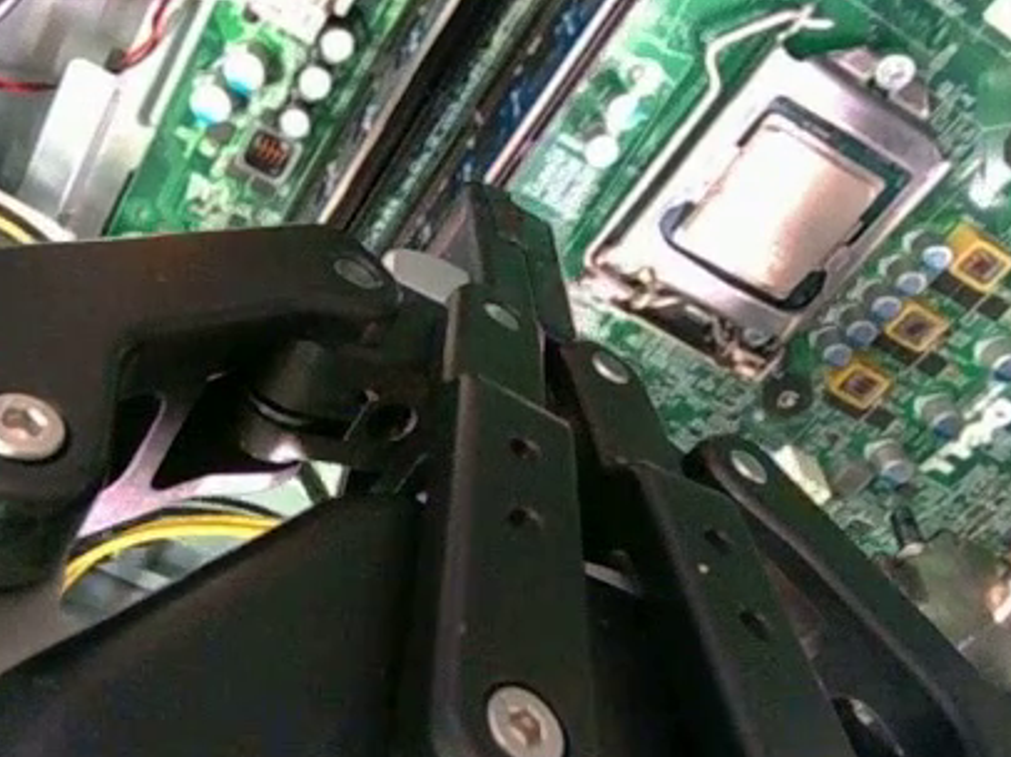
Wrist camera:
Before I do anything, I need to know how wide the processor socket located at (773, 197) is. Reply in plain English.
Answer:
Around 0.065 m, I'd say.
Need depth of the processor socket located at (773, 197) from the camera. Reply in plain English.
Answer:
0.200 m or so.
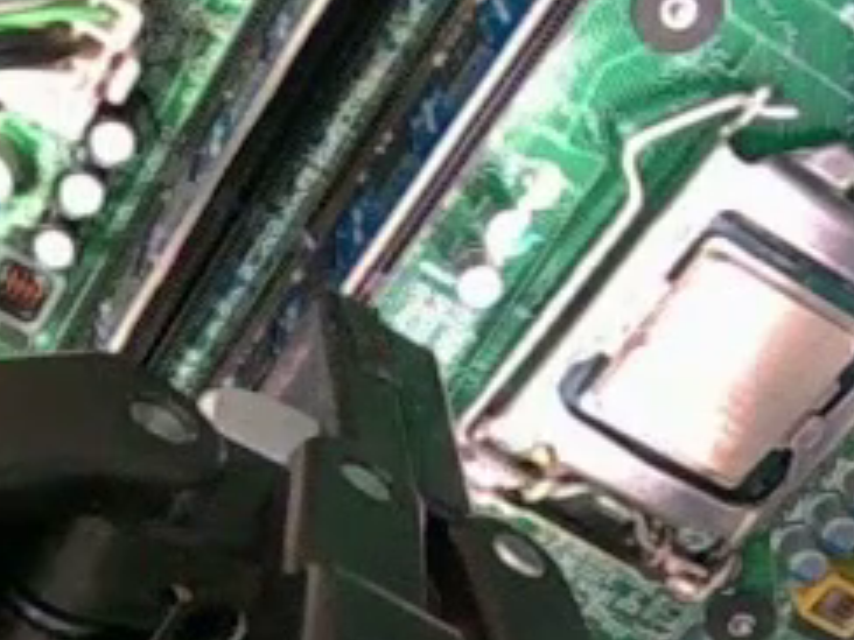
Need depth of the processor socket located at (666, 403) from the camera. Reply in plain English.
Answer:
0.209 m or so.
